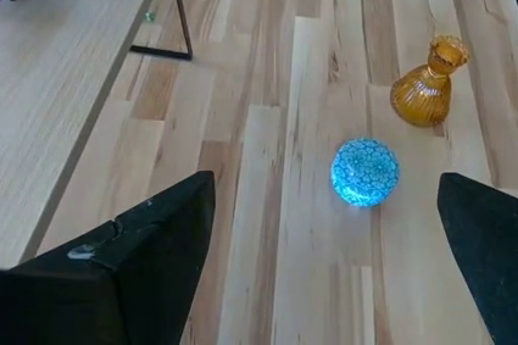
* **required lateral move for the amber candle holder at pixel 421,93:** right
* **fingertip-to-squat round blue patterned holder at pixel 365,168 lateral offset:** 0.057 metres right
